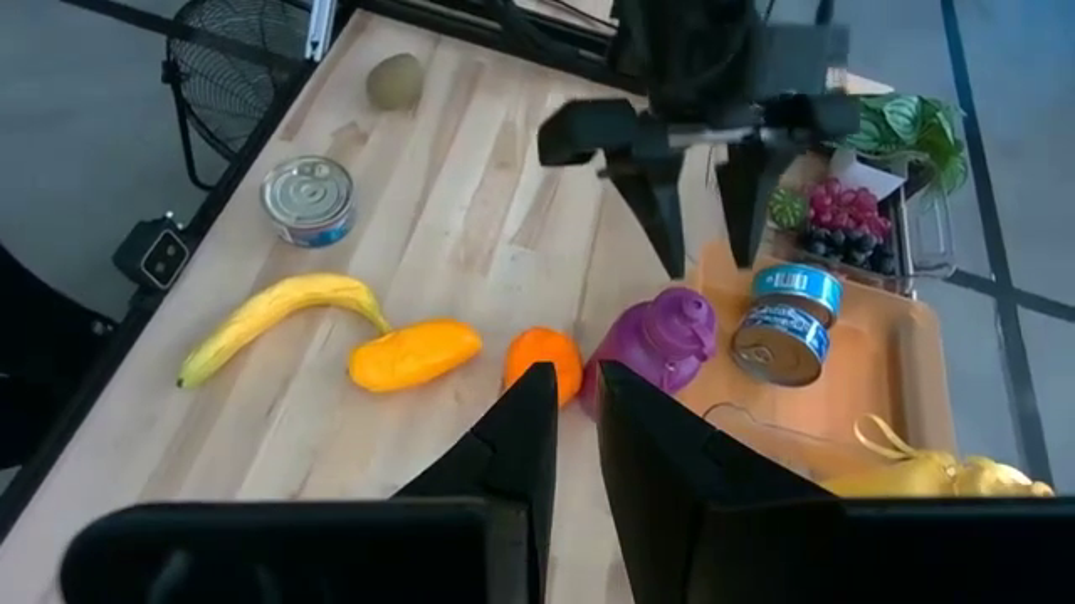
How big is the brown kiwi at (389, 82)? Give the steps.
Real size ≈ 6.2 cm
Opposite edges: (367, 82), (422, 82)
Size in pixels = 422 − 367 = 55 px
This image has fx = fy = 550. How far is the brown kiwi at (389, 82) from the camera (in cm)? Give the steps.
Depth = focal length × real size / size in pixels = 550 × 6.2 / 55 = 62.0 cm
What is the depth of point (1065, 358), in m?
1.746
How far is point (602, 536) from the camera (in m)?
0.467
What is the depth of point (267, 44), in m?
1.183
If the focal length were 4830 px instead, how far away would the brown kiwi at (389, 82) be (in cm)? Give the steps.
Depth = focal length × real size / size in pixels = 4830 × 6.2 / 55 = 544.5 cm
